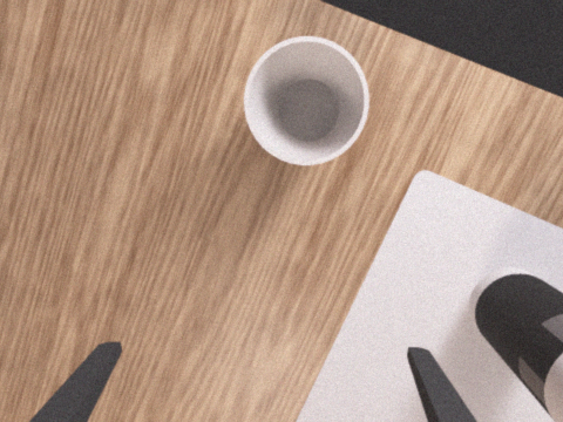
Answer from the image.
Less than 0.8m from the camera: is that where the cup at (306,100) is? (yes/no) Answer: Yes.
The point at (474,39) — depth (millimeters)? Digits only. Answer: 1031
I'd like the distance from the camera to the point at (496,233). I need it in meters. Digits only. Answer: 0.348
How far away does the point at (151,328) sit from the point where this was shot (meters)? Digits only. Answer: 0.392
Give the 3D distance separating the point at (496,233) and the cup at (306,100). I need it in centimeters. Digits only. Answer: 20.1
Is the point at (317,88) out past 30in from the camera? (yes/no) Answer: No.
